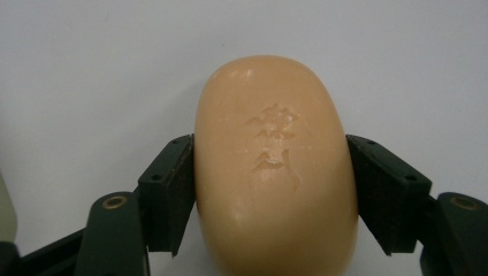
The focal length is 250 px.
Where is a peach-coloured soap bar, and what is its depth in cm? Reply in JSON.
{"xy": [276, 204], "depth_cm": 7.2}
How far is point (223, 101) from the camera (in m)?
0.09
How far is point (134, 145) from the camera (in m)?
0.13
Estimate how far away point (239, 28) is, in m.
0.16
